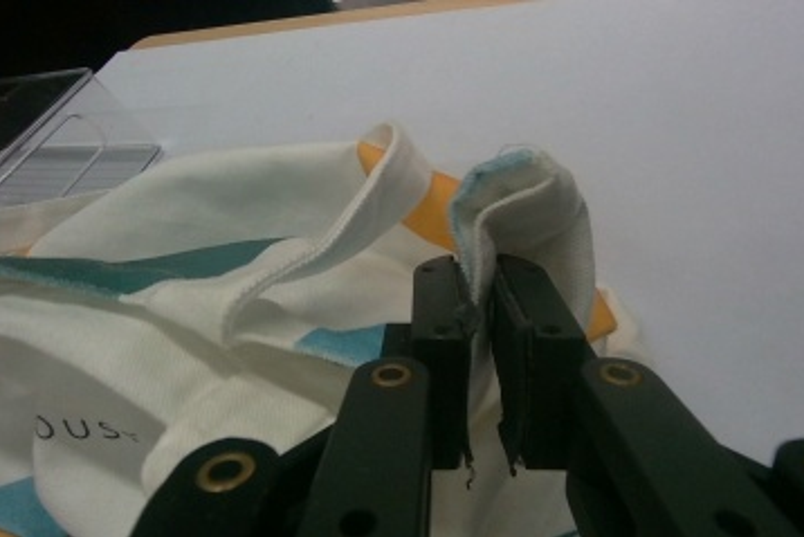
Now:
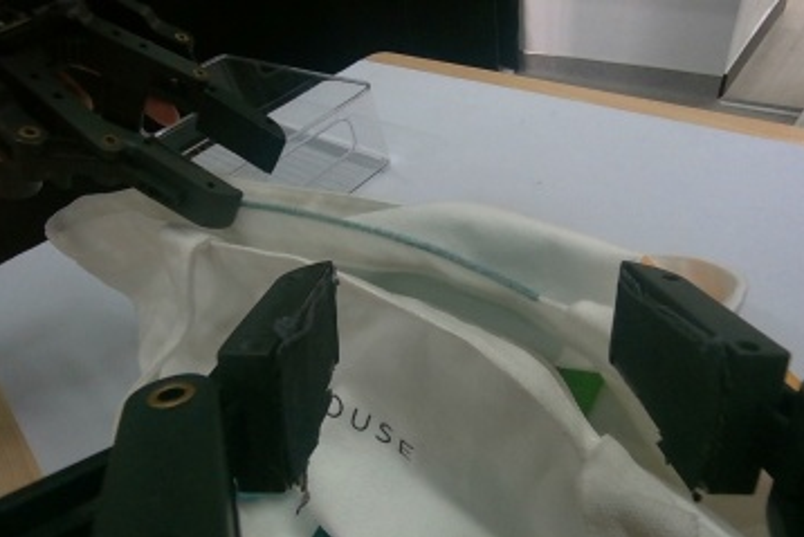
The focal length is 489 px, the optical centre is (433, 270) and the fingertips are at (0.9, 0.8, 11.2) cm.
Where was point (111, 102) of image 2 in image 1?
out of view
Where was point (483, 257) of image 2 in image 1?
[220, 205]
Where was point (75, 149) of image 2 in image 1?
out of view
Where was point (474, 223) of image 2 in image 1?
[197, 173]
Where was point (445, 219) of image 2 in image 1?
[167, 179]
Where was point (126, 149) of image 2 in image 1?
out of view
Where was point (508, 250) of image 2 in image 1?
[240, 187]
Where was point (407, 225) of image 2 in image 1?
[111, 210]
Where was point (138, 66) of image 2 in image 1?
out of view
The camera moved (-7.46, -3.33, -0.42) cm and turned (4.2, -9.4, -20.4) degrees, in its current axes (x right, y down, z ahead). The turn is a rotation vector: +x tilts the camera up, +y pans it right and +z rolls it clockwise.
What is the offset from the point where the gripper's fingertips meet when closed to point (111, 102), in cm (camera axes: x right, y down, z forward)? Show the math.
In image 1: out of view, so can't triangulate
Depth ≈ 23.1 cm
Right of the camera ≈ -15.4 cm
Down from the camera ≈ -8.0 cm
Offset = (right, down, depth) - fingertips = (-15.4, -8.0, 23.1) - (0.9, 0.8, 11.2) = (-16.3, -8.8, 11.9) cm
Between the fingers? no
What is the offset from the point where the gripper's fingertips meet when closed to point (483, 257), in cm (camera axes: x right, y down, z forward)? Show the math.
In image 1: (220, 205)
Lens distortion: small
Corrected for the turn = (220, 205) rotated by (-4.2, 9.4, 20.4) degrees = (337, 191)
Parallax in x = 337 - 483 = -146 px
Pixels from centre = 337 - 433 = -96 px
Depth = (focal length * move right - pixels from centre * move ahead) / parallax = (489 * (-7.46) - (-96) * (-0.42)) / (-146) = (-3647.94 - 40.32) / (-146) = -3688.26 / (-146) = 25.3 cm
Right of the camera = (x - centre x) * depth / focal length = (483 - 433) * 25.3 / 489 = 2.6 cm
Down from the camera = (y - centre y) * depth / focal length = (257 - 270) * 25.3 / 489 = -0.7 cm
Offset = (right, down, depth) - fingertips = (2.6, -0.7, 25.3) - (0.9, 0.8, 11.2) = (1.7, -1.5, 14.1) cm
Between the fingers? no
